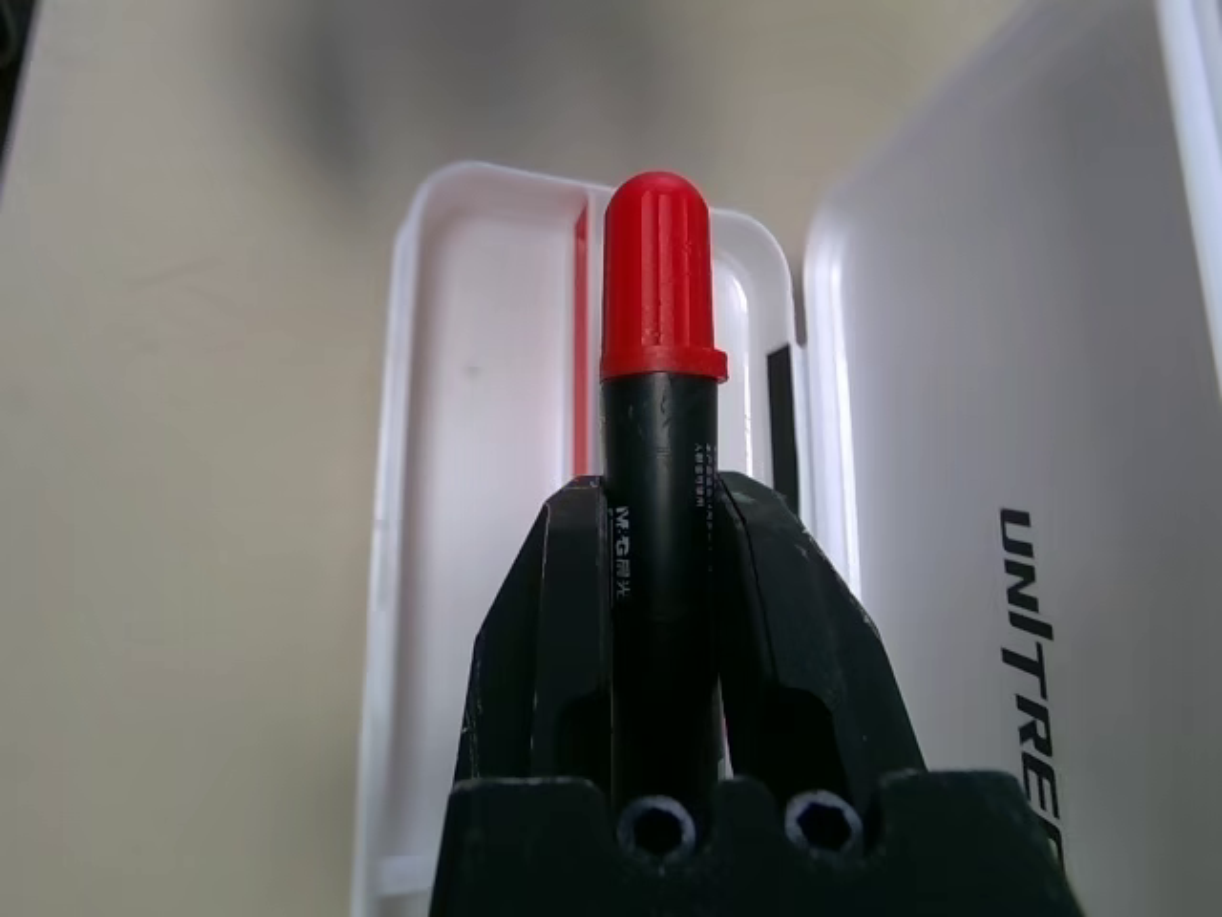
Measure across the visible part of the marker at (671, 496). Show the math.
True span ≈ 1.6 cm
Edges: (608, 496), (713, 496)
Apparent span = 713 - 608 = 105 px
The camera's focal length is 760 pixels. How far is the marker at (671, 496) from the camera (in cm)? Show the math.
Depth = focal length × true span / apparent span = 760 × 1.6 / 105 = 11.6 cm
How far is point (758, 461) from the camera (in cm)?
17.0
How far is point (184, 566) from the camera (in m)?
0.143
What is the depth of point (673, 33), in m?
0.199
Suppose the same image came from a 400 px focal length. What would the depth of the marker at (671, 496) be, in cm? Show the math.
Depth = focal length × true span / apparent span = 400 × 1.6 / 105 = 6.1 cm
